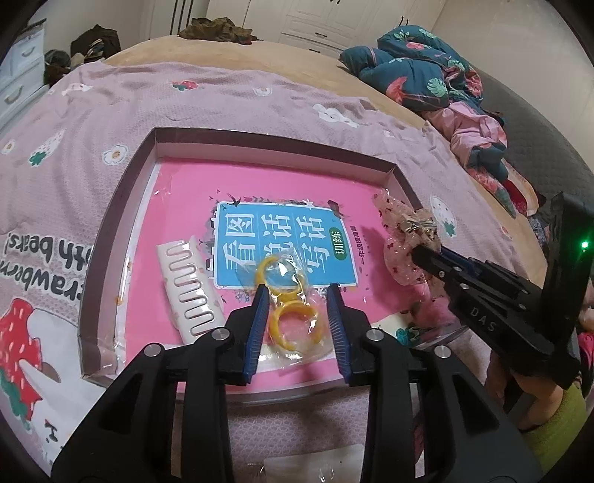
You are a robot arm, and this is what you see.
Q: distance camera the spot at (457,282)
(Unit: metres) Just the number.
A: 0.125
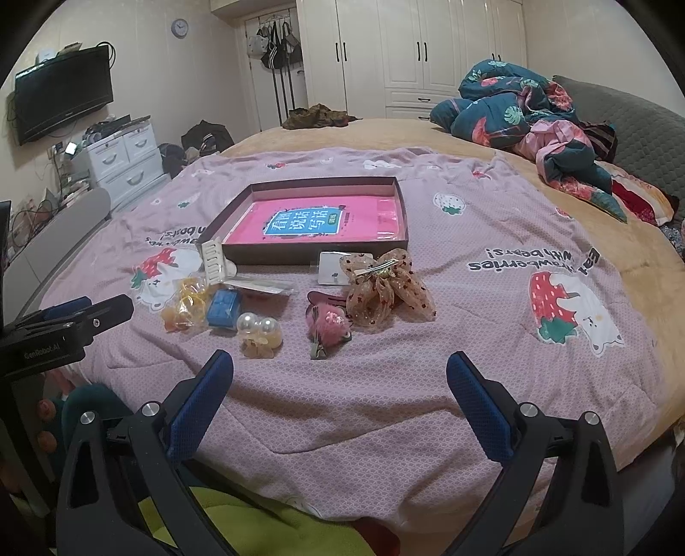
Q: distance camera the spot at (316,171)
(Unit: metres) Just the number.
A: 0.608
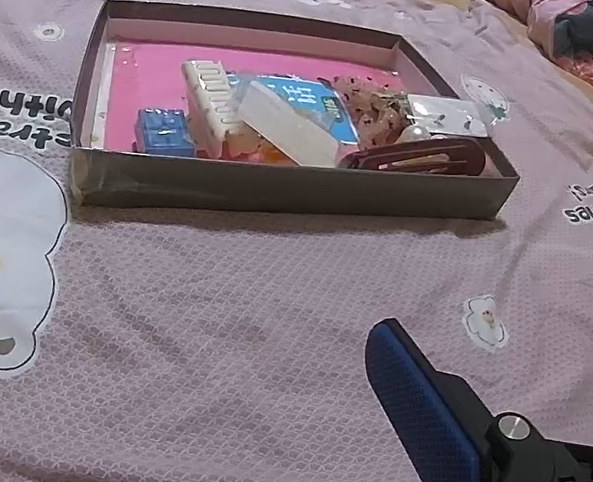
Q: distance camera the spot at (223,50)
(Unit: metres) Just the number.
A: 0.409
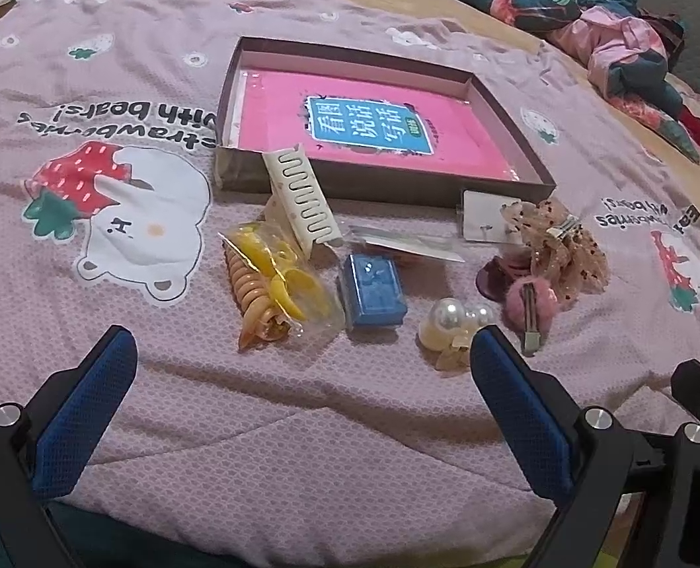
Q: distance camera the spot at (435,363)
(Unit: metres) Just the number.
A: 0.238
